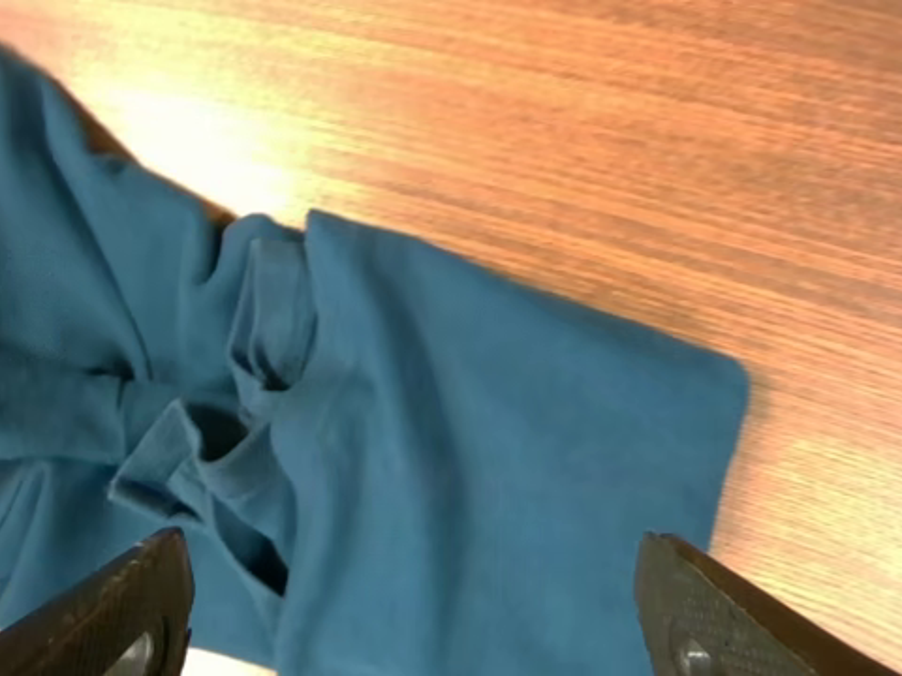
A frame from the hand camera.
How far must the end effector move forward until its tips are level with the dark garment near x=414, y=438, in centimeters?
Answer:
Roughly 14.4 centimeters ahead of the tips.
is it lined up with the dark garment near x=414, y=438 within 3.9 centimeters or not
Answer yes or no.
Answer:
No
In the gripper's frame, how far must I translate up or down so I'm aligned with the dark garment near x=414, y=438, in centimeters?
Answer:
Go 7.5 centimeters down.
